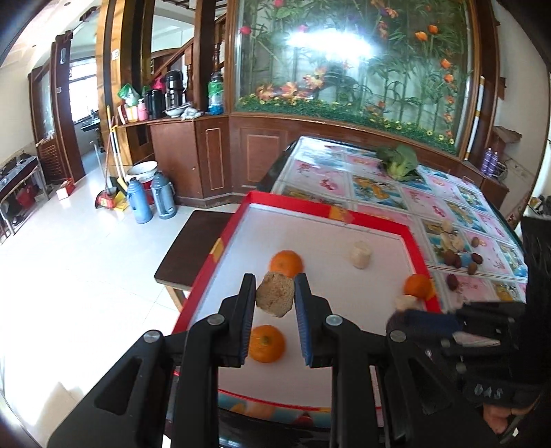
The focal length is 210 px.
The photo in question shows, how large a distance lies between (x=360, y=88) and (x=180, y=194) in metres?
1.534

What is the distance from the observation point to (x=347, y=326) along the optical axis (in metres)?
0.073

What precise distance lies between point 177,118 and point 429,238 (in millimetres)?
1456

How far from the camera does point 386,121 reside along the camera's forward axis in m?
1.146

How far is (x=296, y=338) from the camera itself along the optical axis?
0.170m

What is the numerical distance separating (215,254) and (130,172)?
69.24 inches

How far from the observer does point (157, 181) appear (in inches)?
52.50

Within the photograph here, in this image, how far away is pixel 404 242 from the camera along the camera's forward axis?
0.284m

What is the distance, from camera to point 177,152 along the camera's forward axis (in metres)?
1.339

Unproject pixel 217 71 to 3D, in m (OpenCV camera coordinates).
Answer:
(-0.393, -1.093, 1.152)

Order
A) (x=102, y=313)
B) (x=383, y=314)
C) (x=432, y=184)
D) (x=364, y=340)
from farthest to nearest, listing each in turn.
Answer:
1. (x=102, y=313)
2. (x=432, y=184)
3. (x=383, y=314)
4. (x=364, y=340)

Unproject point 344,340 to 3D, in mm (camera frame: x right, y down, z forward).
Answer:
(26, 40, 65)

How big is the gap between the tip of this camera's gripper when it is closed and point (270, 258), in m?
0.114

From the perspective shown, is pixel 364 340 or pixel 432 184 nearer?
pixel 364 340

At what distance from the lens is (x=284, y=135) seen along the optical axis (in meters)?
1.287

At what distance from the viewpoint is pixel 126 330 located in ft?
2.581

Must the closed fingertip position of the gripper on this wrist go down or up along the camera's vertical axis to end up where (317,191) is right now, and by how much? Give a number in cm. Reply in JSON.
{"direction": "up", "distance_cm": 10.3}

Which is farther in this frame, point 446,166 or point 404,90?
point 446,166

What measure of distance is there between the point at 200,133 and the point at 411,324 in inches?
57.29

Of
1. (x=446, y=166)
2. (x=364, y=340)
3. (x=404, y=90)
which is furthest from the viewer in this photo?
(x=446, y=166)

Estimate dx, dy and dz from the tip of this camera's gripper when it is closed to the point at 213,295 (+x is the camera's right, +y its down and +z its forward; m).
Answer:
(-0.059, 0.033, 0.067)

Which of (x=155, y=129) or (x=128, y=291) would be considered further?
(x=155, y=129)

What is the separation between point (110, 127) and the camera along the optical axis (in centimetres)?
124.8

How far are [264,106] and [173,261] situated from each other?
3.783 ft

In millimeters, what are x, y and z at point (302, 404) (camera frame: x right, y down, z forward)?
(23, 140, 123)

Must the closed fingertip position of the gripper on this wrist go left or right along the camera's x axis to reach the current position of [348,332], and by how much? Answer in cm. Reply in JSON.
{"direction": "right", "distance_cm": 2.9}

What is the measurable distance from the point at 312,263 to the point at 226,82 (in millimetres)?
1376
